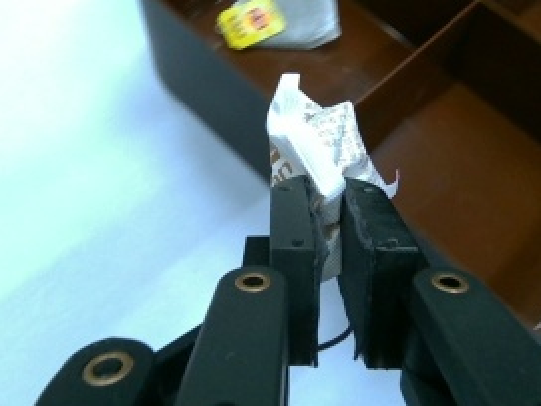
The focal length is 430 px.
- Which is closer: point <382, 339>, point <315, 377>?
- point <382, 339>
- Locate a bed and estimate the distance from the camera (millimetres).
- I can't tell, because I don't see any bed.
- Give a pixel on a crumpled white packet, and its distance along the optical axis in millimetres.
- <317, 136>, 119 millimetres
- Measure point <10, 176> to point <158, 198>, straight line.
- Roughly 67 millimetres in a straight line.
